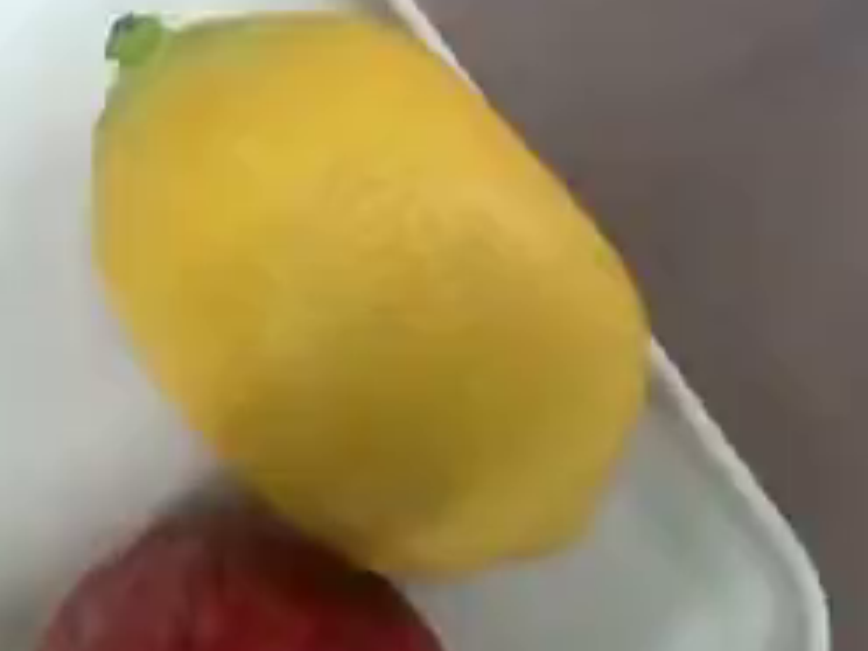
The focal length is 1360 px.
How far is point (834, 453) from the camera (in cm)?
22.9
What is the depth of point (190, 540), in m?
0.200
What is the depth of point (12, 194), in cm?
21.6
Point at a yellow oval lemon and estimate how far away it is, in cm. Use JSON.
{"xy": [365, 292], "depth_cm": 16.1}
